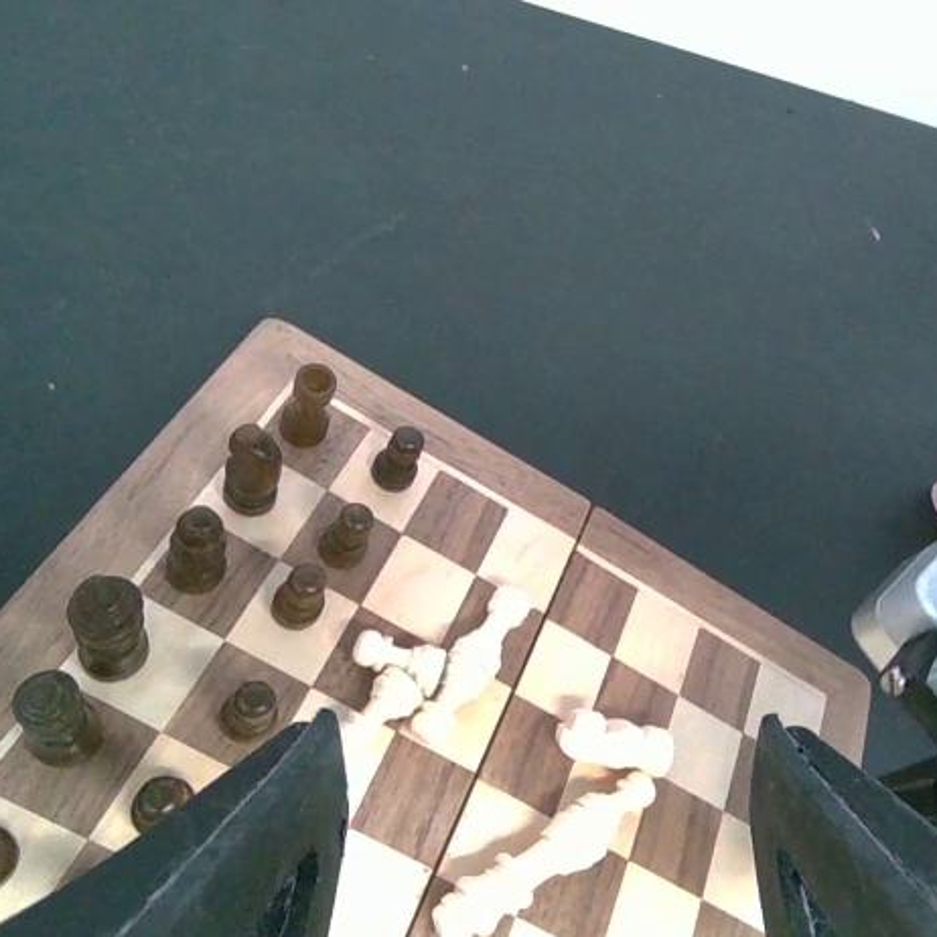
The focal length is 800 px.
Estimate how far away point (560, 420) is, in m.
0.360
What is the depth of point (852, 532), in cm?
40.6
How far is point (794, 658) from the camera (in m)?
0.323
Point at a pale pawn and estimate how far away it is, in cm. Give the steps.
Location: (591, 739)
Edge pixels: (556, 728), (672, 758)
Size in the image = √((672 - 556)² + (758 - 728)²) = 120 px
Actual size ≈ 4.1 cm
Distance = focal length · actual size / size in the image = 800 · 4.1 / 120 = 27.3 cm
